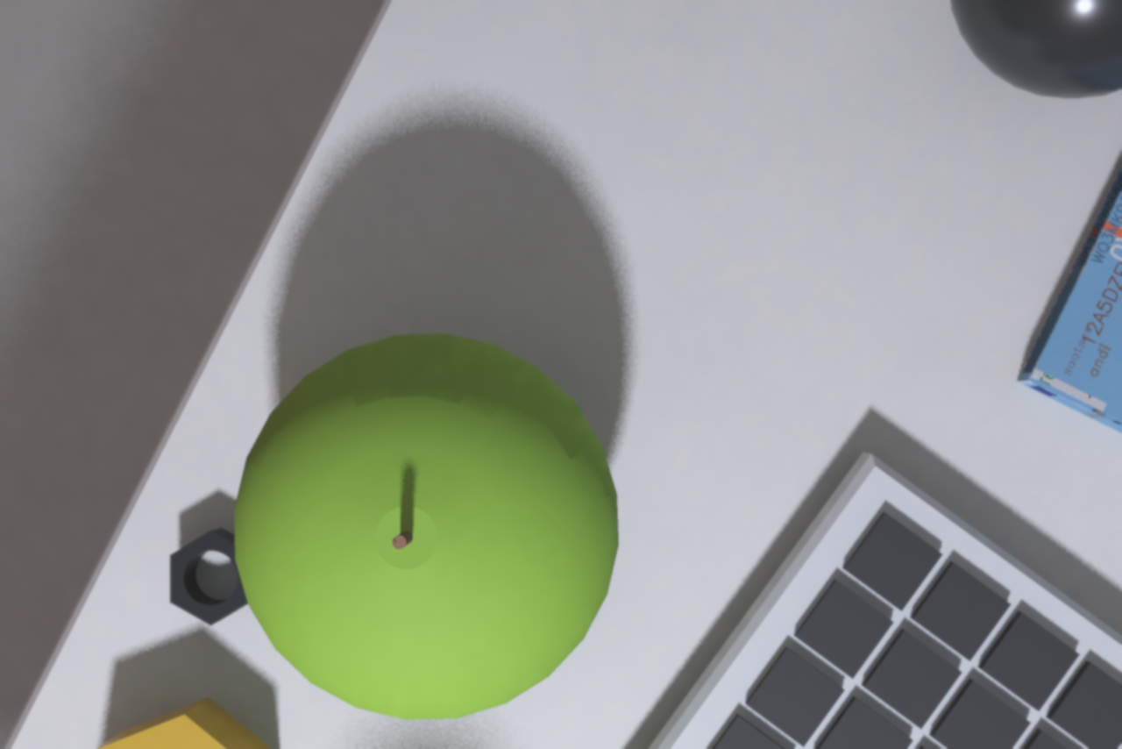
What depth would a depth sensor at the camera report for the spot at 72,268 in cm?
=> 110.1cm
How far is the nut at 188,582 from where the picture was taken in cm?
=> 32.0cm
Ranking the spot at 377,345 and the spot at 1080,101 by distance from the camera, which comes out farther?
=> the spot at 1080,101
